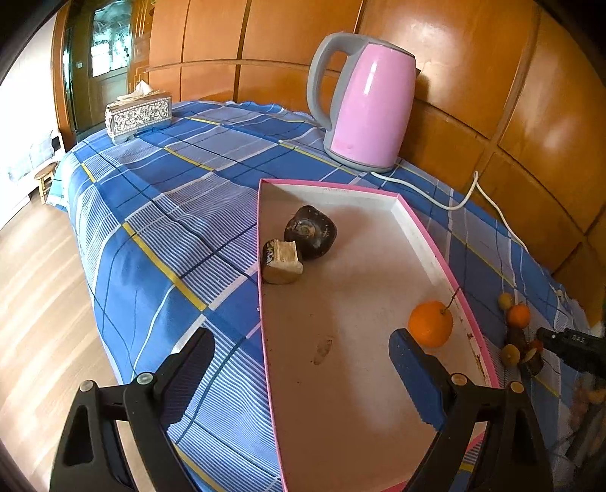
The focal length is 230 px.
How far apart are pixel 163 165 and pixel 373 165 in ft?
1.18

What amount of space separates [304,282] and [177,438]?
173 mm

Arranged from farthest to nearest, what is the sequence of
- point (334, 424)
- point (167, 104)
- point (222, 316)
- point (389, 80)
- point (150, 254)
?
point (167, 104)
point (389, 80)
point (150, 254)
point (222, 316)
point (334, 424)

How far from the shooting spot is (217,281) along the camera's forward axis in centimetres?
18.8

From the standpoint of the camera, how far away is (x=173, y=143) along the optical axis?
374 millimetres

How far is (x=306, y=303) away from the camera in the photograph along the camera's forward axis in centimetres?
18.9

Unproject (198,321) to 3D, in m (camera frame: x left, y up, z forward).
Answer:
(0.080, -0.045, 0.165)

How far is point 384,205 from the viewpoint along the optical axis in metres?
0.29

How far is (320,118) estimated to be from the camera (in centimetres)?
34.1

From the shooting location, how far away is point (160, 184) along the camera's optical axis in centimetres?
27.0

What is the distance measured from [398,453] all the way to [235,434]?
0.12 meters

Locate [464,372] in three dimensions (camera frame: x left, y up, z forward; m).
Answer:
(-0.153, -0.102, 0.161)

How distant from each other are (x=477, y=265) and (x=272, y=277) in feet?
1.01

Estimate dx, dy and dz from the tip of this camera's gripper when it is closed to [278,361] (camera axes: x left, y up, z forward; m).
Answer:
(0.016, -0.035, 0.023)

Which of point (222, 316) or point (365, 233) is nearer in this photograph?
point (222, 316)

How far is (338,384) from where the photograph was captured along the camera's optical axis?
149 mm

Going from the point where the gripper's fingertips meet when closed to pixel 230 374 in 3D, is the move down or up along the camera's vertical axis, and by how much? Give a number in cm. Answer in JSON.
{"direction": "down", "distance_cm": 4.4}

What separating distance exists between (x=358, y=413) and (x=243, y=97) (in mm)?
853

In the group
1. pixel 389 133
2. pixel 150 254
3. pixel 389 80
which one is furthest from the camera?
pixel 389 133

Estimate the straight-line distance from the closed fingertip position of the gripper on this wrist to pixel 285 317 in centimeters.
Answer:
4.9

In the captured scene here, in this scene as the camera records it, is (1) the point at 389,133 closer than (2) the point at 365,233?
No

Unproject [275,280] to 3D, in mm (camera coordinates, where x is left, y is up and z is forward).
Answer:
(21, -14, 190)

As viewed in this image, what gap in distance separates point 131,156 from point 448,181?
694 millimetres

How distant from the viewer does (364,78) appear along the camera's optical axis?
267 millimetres

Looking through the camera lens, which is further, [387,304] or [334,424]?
[387,304]

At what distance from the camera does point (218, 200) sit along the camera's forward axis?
262 mm

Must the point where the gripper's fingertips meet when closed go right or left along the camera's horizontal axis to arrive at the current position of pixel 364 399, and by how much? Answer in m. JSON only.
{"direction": "right", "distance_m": 0.046}
